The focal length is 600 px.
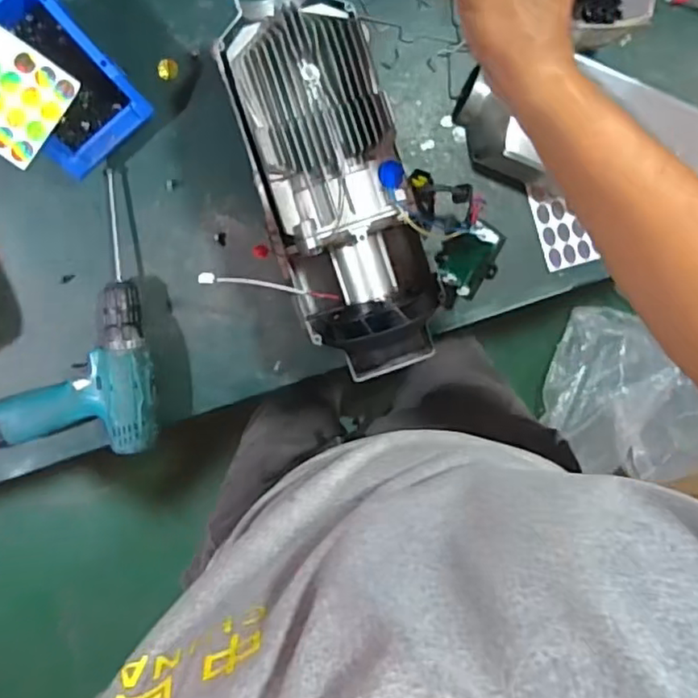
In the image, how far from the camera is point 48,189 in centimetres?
62.8

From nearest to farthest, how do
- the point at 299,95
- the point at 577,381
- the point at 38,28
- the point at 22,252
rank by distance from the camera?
the point at 299,95
the point at 38,28
the point at 22,252
the point at 577,381

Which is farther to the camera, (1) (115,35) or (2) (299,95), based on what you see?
(1) (115,35)

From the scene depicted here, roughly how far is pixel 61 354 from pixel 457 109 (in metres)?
0.536

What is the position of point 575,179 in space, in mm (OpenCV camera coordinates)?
(137, -106, 366)

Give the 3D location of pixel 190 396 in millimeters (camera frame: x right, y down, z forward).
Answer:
(-184, 49, 699)

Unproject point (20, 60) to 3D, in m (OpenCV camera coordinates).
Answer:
(-0.333, -0.292, 0.547)

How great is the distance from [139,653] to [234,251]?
0.463 metres

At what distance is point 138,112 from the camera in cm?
60.6

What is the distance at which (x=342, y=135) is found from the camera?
49.4 centimetres

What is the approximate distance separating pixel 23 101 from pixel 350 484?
49.1 cm

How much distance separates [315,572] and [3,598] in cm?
140.6

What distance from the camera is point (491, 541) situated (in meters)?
0.274

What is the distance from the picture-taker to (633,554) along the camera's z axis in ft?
0.836

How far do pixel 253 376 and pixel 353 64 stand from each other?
1.203 ft

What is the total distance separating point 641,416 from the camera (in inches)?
55.67

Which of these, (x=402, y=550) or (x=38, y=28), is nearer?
(x=402, y=550)

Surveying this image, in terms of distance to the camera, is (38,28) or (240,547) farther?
(38,28)

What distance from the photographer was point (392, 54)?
65.2 centimetres

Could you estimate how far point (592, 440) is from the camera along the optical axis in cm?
145.6

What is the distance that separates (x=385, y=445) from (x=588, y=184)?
0.217 meters

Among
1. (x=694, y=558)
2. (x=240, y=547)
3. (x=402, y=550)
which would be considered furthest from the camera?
(x=240, y=547)

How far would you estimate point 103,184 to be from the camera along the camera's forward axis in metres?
0.637
